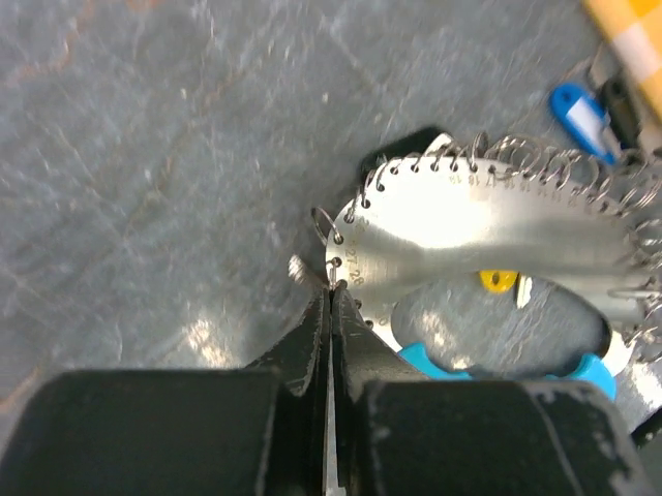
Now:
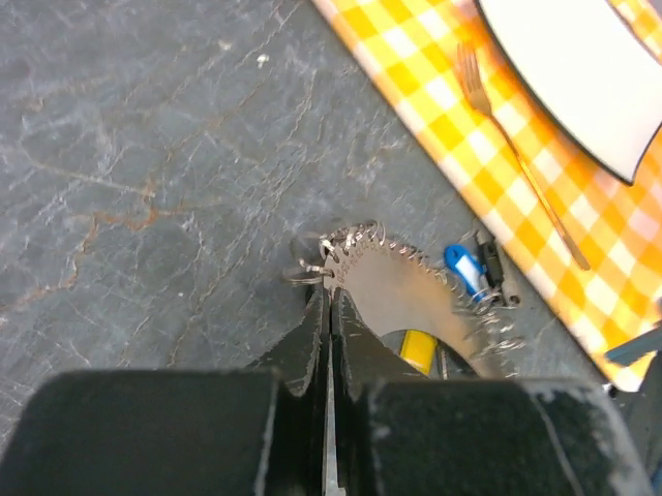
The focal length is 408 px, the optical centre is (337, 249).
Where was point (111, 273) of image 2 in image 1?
[106, 55]
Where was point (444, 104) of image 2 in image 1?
out of view
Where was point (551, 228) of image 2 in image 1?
out of view
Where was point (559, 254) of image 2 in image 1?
out of view
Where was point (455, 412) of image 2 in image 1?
on the gripper
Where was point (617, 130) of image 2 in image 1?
out of view
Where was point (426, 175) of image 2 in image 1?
out of view
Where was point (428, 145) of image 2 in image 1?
out of view
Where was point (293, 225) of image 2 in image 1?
[333, 22]
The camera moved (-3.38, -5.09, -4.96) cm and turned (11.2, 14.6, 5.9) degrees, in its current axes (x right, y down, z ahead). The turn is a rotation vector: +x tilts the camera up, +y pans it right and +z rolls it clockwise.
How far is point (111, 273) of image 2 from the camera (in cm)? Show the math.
Match in image 1: (106, 55)
Lens distortion: small
Corrected for the turn = (106, 55) rotated by (-11.2, -14.6, -5.9) degrees = (-52, 150)
Disparity in x = -52 − 111 = -163 px
Pixels from centre = -52 − 337 = -389 px
Depth = (focal length × move right − pixels from centre × move ahead) / disparity = (408 × (-3.38) − (-389) × (-4.96)) / (-163) = (-1379.04 − 1929.44) / (-163) = -3308.48 / (-163) = 20.3 cm
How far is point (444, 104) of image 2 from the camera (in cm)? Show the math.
Match in image 1: out of view, so can't triangulate
Depth by eye ≈ 31.4 cm
